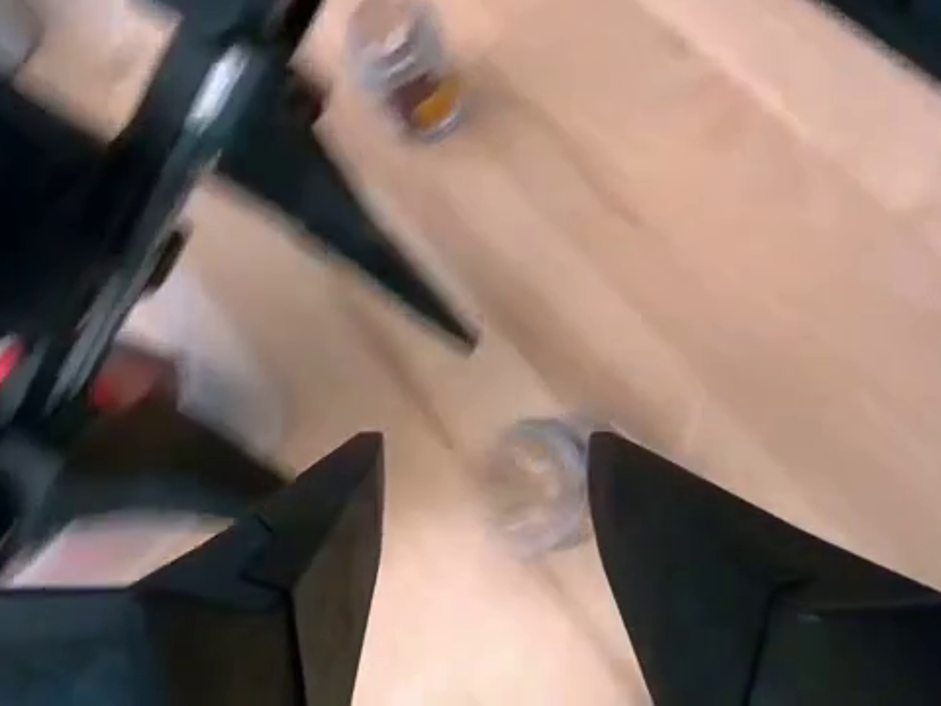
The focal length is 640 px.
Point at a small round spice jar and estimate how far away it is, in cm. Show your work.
Position in the image: (393, 30)
Edge pixels: (363, 81), (441, 55)
Size in the image = √((441 − 363)² + (81 − 55)²) = 82 px
True size ≈ 3.4 cm
Distance from the camera = focal length × true size ÷ size in the image = 640 × 3.4 ÷ 82 = 26.5 cm
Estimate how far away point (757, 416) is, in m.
0.231
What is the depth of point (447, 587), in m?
0.249
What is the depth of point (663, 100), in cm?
26.8
